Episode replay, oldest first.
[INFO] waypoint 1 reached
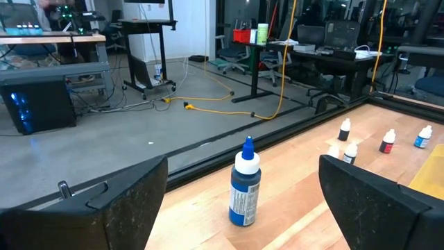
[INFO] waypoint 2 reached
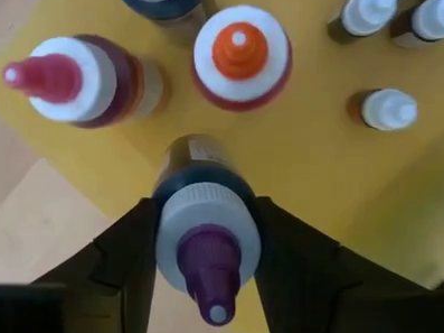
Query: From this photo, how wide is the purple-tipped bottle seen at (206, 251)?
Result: About 13 millimeters across.
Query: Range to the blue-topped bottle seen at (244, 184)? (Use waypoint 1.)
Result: The blue-topped bottle seen at (244, 184) sits about 248 millimeters away.
